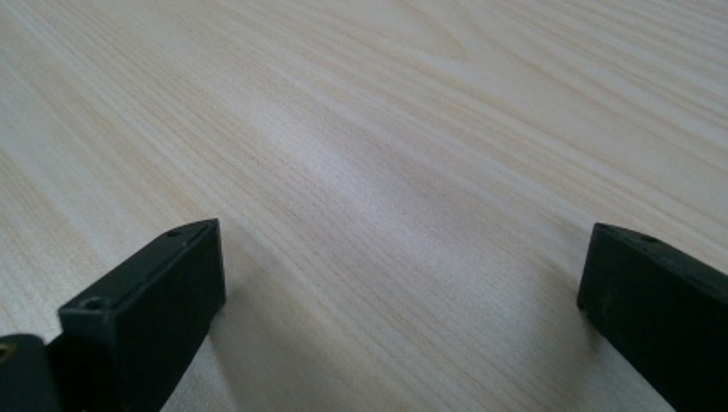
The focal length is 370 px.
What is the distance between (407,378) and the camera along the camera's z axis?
8.8cm

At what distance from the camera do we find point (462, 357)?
0.090m

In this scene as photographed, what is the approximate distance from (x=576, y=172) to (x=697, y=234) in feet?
0.118

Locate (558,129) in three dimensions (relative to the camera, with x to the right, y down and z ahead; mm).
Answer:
(64, -25, 122)

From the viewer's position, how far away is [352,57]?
0.452 feet

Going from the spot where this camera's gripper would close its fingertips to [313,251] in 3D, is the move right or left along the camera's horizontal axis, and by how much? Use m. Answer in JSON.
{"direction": "left", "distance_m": 0.023}

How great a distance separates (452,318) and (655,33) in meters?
0.140

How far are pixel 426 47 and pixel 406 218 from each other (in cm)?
7.2

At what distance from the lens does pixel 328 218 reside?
10.8cm

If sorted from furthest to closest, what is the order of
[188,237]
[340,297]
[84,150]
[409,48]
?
[409,48] → [84,150] → [340,297] → [188,237]

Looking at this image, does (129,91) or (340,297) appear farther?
(129,91)

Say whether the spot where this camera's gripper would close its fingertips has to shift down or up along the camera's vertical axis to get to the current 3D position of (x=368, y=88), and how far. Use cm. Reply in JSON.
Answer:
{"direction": "up", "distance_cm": 4.8}

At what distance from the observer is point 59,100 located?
0.130m

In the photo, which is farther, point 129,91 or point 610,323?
point 129,91

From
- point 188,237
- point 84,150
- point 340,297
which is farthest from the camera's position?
point 84,150

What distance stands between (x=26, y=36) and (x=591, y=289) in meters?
0.211

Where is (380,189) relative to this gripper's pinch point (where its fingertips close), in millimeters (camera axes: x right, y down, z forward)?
(-4, -11, 0)

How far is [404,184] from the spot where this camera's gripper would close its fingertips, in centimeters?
1.3

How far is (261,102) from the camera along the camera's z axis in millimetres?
128

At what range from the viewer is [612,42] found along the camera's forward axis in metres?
0.142

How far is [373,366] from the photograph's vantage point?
89 mm

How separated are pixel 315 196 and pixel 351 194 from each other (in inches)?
0.42

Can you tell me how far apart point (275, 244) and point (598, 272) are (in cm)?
7.9

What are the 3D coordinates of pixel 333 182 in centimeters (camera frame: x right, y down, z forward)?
(-0.9, -0.7, 11.3)

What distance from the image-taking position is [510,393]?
0.086 metres

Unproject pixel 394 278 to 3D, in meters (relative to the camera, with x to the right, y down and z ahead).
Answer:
(0.008, 0.019, 0.099)

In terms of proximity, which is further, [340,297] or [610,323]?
[340,297]
